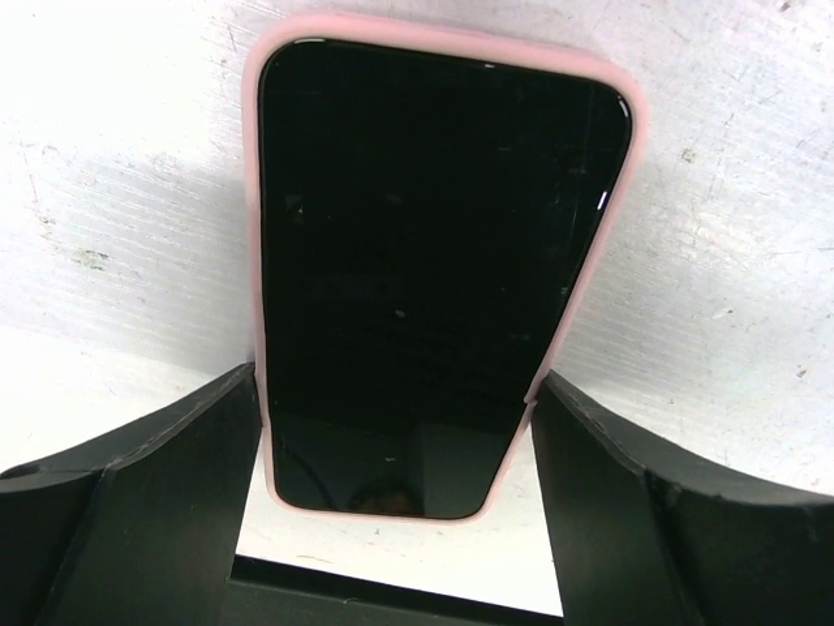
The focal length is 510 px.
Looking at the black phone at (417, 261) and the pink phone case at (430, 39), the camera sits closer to the pink phone case.
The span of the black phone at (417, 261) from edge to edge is 76 mm.
